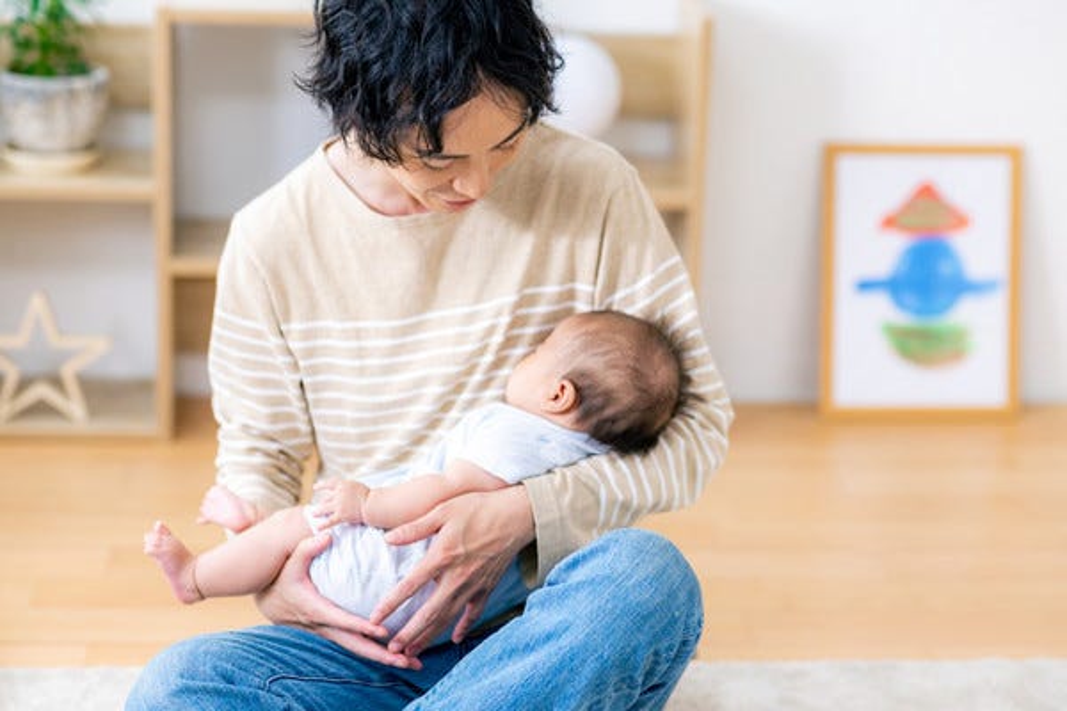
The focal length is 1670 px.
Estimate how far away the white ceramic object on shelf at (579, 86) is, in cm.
302.1
